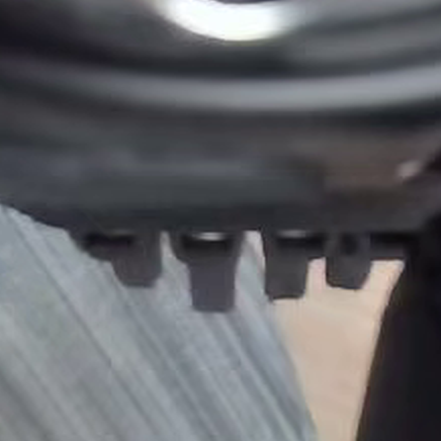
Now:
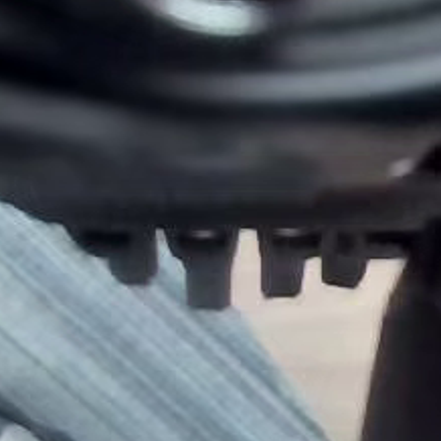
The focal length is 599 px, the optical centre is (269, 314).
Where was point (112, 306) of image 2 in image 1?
[187, 326]
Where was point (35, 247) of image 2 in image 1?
hidden
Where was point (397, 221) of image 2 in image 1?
on the gripper
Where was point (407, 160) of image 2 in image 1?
on the gripper
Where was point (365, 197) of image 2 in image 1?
on the gripper
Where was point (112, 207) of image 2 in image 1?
on the gripper
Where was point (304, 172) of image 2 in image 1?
on the gripper
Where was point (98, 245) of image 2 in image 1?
on the gripper
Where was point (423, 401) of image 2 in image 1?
on the gripper
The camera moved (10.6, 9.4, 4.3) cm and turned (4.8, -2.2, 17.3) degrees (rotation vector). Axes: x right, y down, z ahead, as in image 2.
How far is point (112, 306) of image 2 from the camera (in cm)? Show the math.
Match in image 1: (187, 326)
Lens distortion: small
Corrected for the turn = (187, 326) rotated by (-4.8, 2.2, -17.3) degrees = (224, 396)
Disparity in x = 224 − 112 = 112 px
Pixels from centre = 224 − 269 = -45 px
Depth = (focal length × move right − pixels from centre × move ahead) ÷ disparity = (599 × 10.6 − (-45) × 4.3) ÷ 112 = (6349.4 − (-193.5)) ÷ 112 = 6542.9 ÷ 112 = 58.4 cm
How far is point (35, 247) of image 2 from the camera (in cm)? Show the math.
Match in image 1: hidden, so can't triangulate
Depth ≈ 56.2 cm
